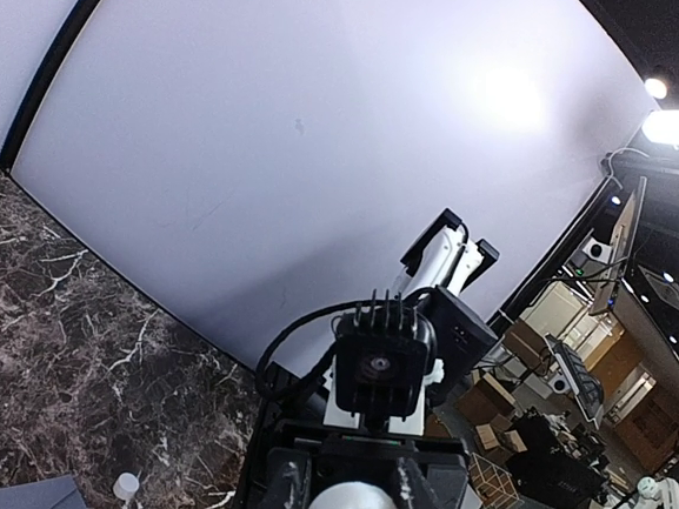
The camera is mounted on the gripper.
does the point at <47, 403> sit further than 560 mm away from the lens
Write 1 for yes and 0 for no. 0
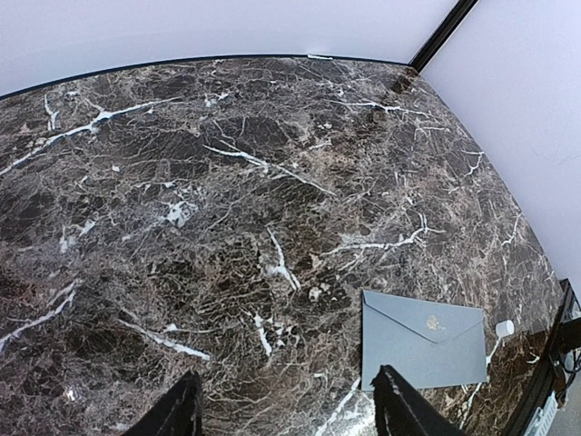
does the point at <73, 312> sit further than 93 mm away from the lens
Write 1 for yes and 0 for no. 1
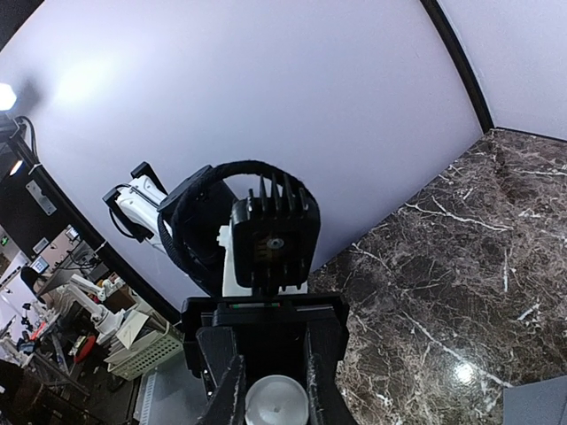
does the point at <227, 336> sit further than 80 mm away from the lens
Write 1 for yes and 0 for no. 1
